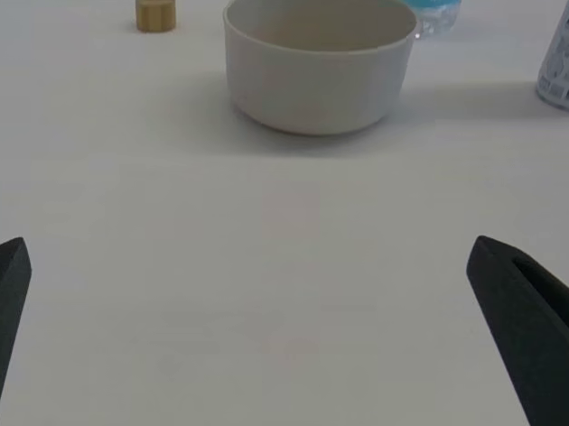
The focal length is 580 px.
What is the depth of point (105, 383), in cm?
23.6
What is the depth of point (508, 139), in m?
0.340
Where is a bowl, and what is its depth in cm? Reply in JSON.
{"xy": [318, 36], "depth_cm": 39.0}
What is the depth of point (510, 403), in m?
0.219
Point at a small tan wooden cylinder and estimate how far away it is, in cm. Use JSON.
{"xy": [153, 4], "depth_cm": 45.2}
